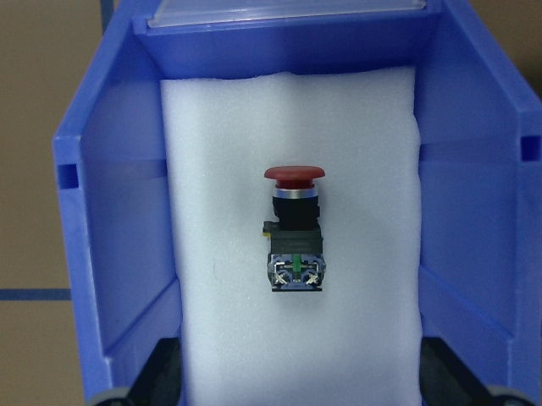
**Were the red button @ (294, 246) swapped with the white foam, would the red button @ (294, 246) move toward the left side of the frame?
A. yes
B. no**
A

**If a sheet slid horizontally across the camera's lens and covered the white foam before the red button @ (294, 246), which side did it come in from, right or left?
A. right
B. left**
B

